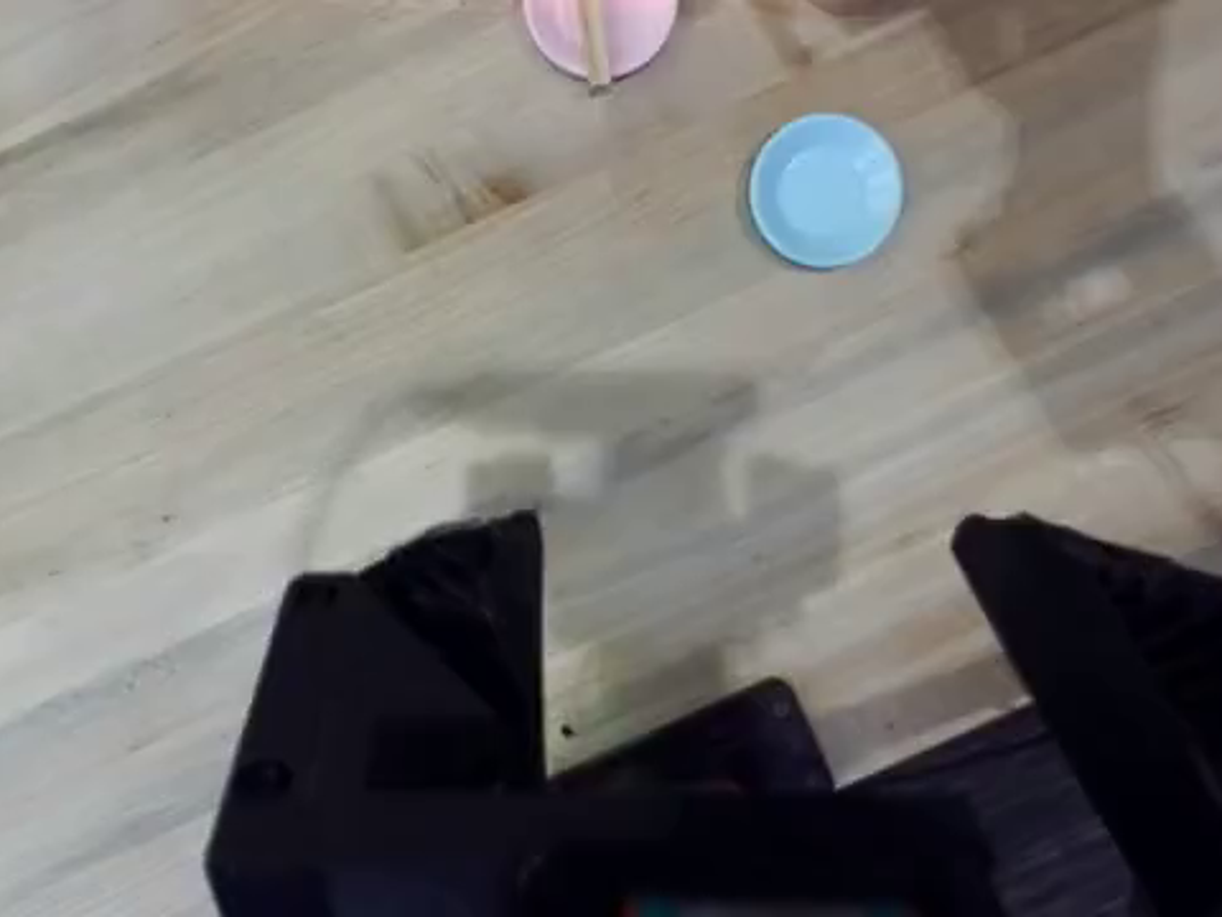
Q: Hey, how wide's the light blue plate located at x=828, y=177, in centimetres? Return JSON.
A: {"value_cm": 7.9}
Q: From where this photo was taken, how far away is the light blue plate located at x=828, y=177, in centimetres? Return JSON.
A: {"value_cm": 48.7}
